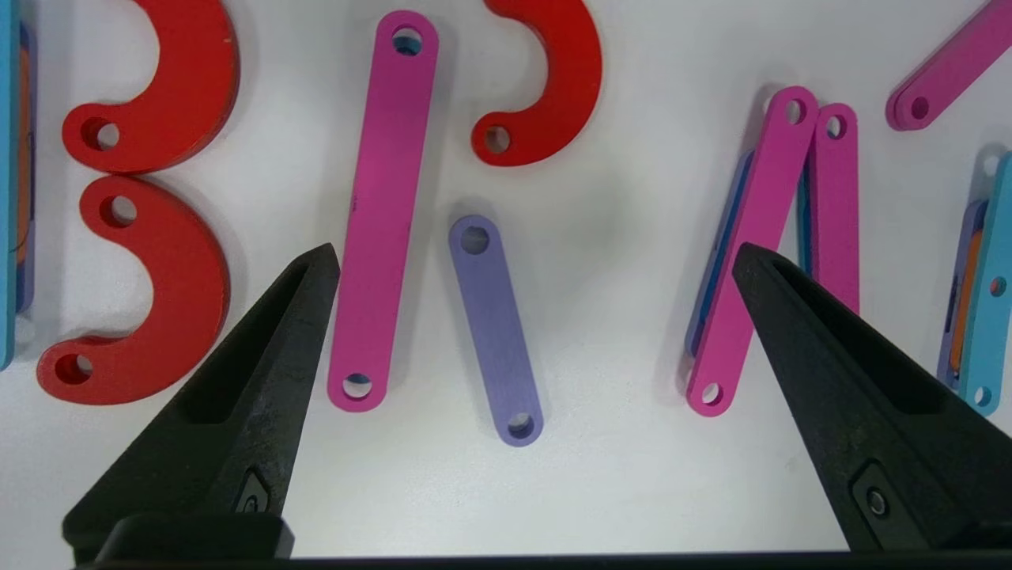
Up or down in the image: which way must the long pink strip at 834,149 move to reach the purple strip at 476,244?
Down.
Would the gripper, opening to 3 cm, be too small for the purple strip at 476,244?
No.
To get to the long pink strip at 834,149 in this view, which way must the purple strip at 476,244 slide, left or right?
Right.
